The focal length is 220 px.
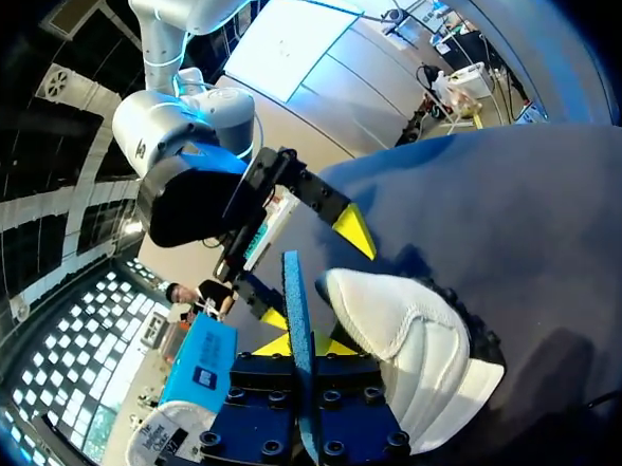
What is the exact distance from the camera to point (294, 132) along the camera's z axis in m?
1.889

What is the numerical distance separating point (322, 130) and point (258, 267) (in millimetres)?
1546

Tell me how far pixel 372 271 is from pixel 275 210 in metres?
1.637

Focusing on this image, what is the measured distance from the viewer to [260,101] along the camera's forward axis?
1734 millimetres

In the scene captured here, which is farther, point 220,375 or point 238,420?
point 220,375

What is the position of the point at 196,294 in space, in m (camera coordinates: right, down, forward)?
(-1.068, 0.560, 1.830)

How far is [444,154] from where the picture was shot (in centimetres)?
25.9

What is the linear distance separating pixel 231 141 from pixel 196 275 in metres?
2.466

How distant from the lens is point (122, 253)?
5.284 m

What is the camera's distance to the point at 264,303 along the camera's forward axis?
0.179 meters

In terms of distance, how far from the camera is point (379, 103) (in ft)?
6.446

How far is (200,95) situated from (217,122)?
0.068 m

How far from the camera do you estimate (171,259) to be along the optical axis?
2220 mm

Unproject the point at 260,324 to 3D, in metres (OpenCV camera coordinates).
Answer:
(-0.121, 0.222, 0.499)

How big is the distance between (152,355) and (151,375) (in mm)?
935

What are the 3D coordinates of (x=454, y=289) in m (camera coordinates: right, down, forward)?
(0.120, 0.045, 0.155)

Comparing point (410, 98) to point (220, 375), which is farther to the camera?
point (410, 98)

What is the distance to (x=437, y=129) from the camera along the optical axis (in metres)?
1.715

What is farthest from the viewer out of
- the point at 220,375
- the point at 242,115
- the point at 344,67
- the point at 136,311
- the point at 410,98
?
the point at 136,311

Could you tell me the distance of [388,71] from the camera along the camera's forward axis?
6.120 ft

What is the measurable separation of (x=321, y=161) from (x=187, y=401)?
202.3 centimetres

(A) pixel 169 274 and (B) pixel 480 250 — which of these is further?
(A) pixel 169 274

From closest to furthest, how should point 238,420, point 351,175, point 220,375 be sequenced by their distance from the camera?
point 238,420, point 220,375, point 351,175
